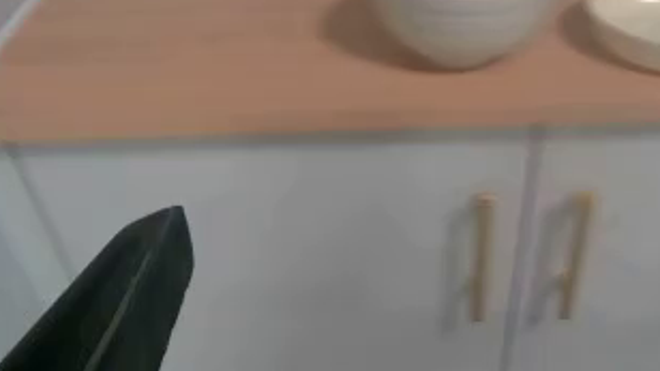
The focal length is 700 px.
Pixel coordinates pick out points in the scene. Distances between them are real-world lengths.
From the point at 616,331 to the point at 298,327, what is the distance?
0.301 meters

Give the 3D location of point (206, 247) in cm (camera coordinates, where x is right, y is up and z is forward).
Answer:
(-9.9, -5.2, 57.9)

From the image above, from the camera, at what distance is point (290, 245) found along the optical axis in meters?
0.579

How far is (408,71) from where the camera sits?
51.4cm

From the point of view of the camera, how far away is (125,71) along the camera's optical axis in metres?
0.523

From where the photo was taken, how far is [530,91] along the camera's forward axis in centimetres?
48.5

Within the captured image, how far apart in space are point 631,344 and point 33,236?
0.541m

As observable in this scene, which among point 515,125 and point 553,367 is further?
point 553,367

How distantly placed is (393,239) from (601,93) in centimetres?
19.7

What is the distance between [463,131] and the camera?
0.499 meters

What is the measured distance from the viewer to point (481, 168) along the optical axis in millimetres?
519

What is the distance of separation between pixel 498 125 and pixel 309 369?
33.5 cm

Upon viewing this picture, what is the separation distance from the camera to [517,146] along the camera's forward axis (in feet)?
1.660

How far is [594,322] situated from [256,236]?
12.75 inches

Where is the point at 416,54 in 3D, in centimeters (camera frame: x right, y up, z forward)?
(6.7, 9.7, 53.3)

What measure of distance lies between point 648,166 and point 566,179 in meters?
0.061

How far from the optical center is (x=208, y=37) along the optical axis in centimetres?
57.0

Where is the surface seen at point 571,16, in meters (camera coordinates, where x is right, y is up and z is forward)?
(0.202, 0.141, 0.581)

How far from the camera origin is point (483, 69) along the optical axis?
511mm
